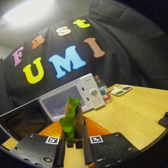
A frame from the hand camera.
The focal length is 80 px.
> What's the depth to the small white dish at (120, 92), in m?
0.498 m.
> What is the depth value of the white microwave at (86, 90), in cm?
42.1 cm.
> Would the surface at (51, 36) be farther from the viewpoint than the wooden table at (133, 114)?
Yes.
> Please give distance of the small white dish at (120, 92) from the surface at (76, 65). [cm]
50.1 cm.
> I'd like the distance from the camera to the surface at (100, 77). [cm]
77.8 cm.
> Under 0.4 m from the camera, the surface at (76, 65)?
No.
